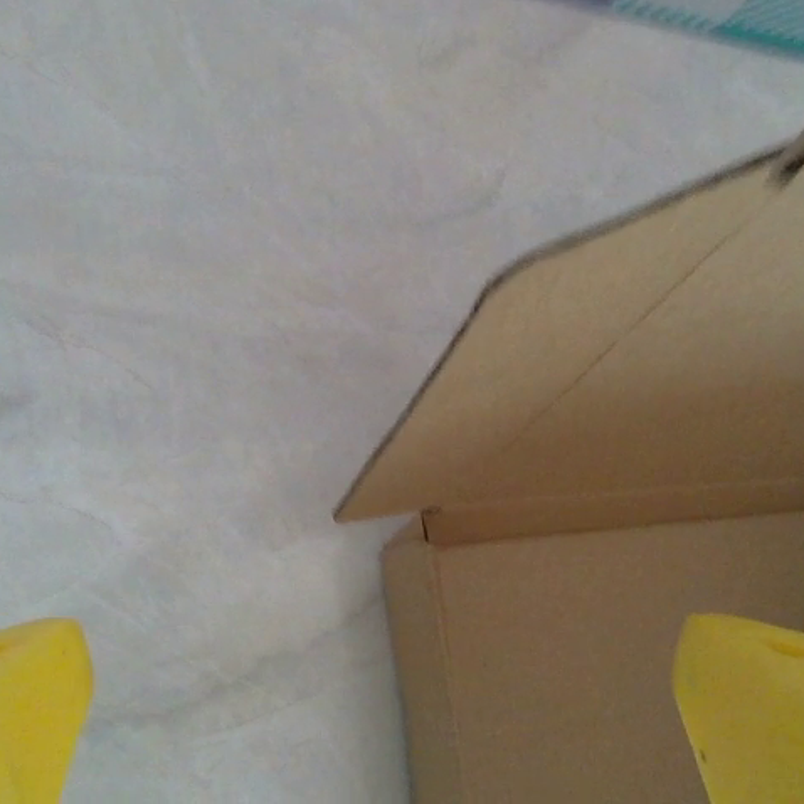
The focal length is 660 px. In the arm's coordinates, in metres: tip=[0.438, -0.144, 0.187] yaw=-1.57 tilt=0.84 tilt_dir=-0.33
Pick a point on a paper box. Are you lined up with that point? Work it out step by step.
Paper box: at (663, 424)
Spot straight below the gripper: (228, 636)
Error right in the picture: about 0.098 m
Error up in the picture: about 0.055 m
Picture right, in the arm's axes = (cos(yaw), sin(yaw)) = (cos(-1.57), sin(-1.57)) = (0.001, -1.000)
Picture up, in the arm's axes = (-sin(yaw), cos(yaw)) = (1.000, 0.001)
Move = error right * picture right + error up * picture up = 0.098 * (0.001, -1.000) + 0.055 * (1.000, 0.001) = (0.055, -0.098) m
New position = tip + move = (0.438, -0.144) + (0.055, -0.098) = (0.493, -0.242) m
Distance to move = sqrt(0.055^2 + (-0.098)^2) = 0.112 m
Lined up (within 0.02 m)? 0.112 >= 0.02, so no
